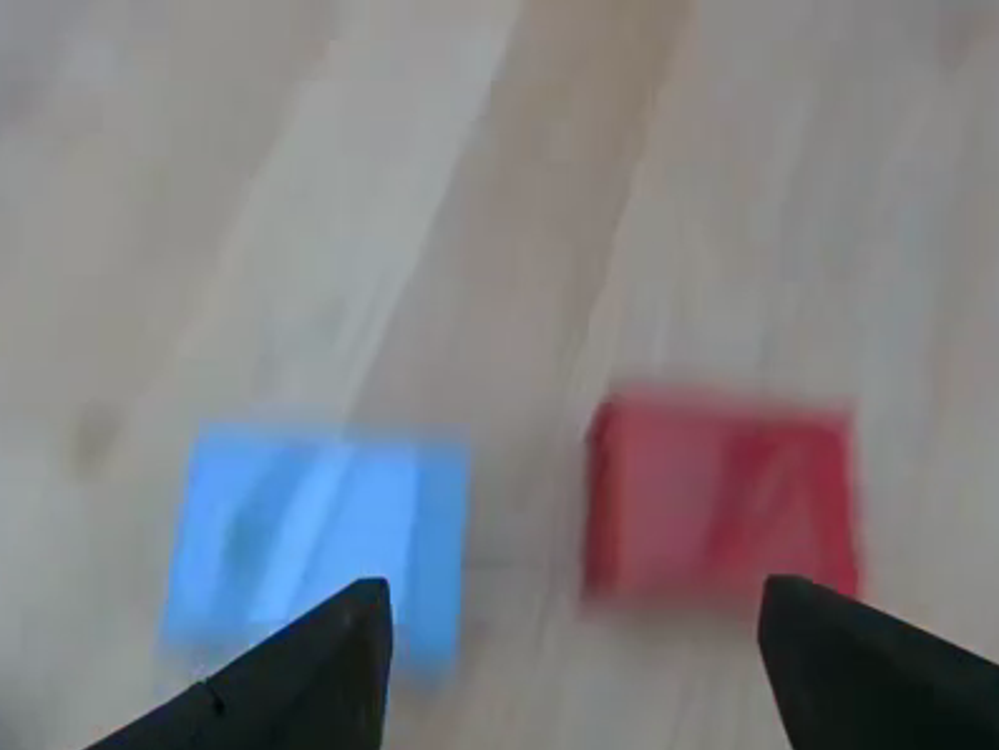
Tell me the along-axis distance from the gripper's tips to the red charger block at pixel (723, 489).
2.5 inches
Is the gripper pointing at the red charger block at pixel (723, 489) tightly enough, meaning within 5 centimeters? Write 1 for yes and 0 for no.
1
